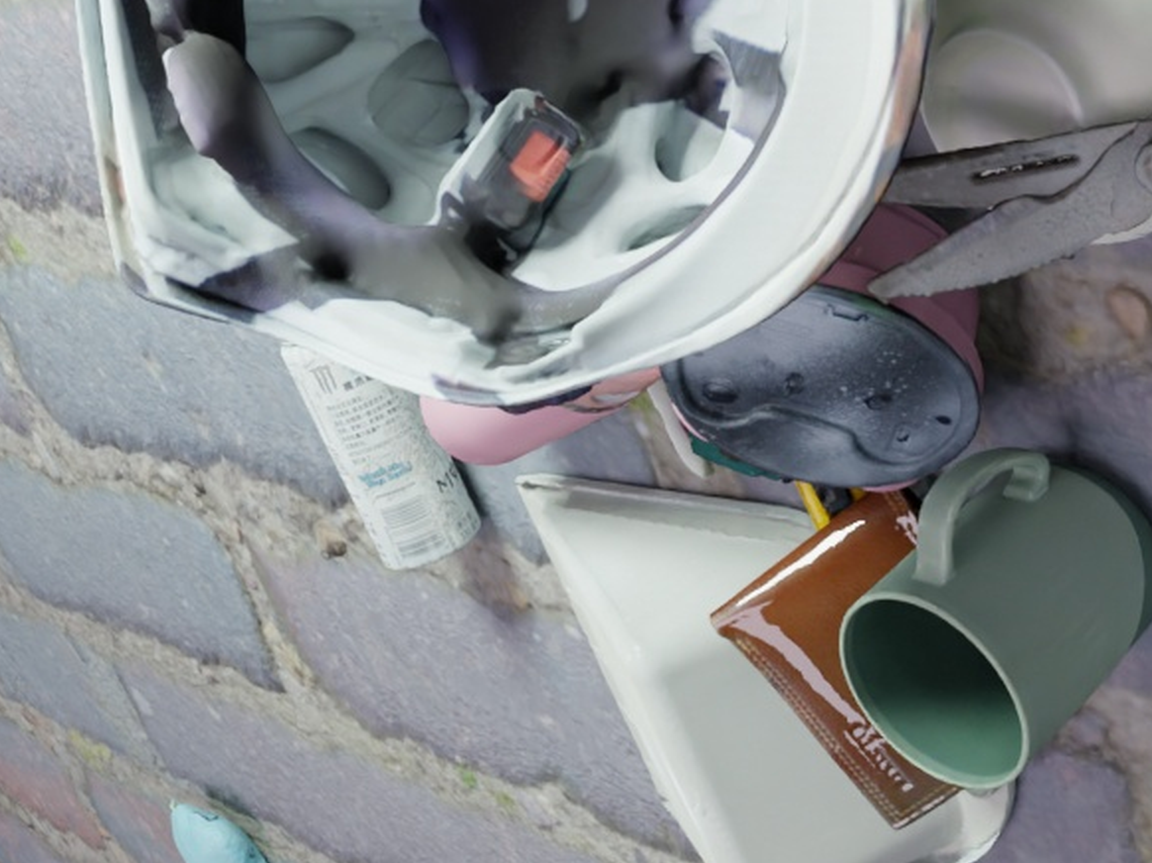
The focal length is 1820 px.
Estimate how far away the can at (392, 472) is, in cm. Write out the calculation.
Opposite edges: (303, 348), (413, 569)
Real size ≈ 13.3 cm
Size in the image = √((413 − 303)² + (569 − 348)²) = 247 px
Distance = focal length × real size / size in the image = 1820 × 13.3 / 247 = 98.0 cm
